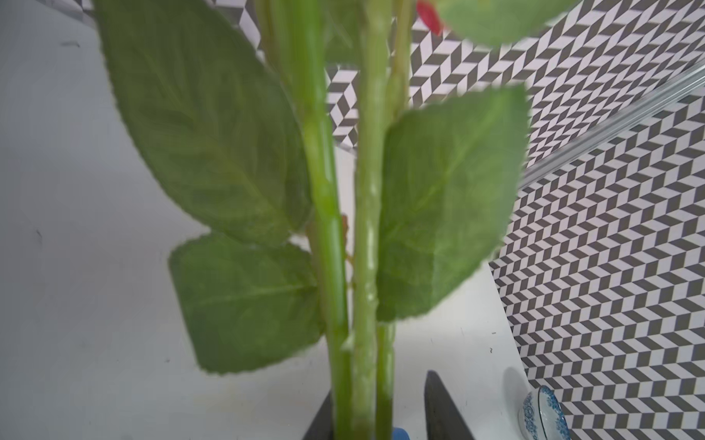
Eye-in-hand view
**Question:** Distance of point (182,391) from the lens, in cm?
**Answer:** Roughly 21.5 cm.

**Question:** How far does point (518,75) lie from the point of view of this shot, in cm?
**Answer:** Roughly 43.7 cm.

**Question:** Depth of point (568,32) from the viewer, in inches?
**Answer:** Roughly 15.2 in.

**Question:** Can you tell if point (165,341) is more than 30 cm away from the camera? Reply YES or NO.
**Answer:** NO.

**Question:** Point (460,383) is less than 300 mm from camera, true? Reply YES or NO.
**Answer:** NO.

